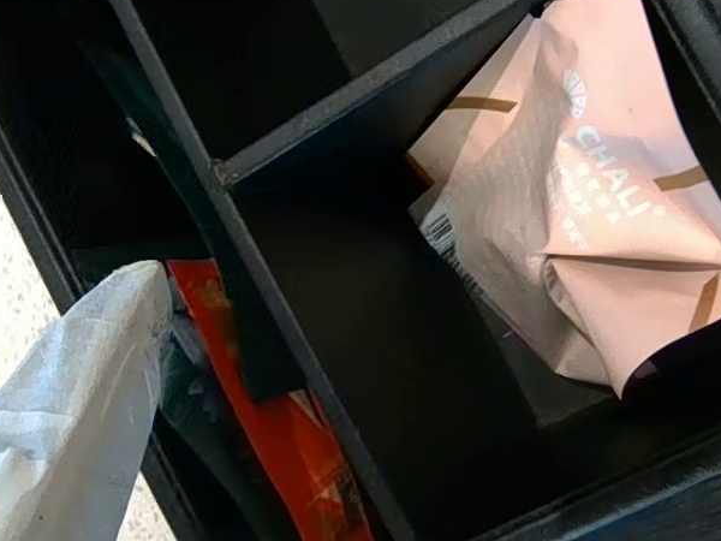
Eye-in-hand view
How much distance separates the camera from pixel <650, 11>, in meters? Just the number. 0.126
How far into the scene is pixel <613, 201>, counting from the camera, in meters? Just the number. 0.128
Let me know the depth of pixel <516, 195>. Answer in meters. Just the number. 0.145
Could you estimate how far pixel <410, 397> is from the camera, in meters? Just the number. 0.163
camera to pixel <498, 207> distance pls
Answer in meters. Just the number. 0.152
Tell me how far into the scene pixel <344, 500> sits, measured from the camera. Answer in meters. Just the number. 0.160
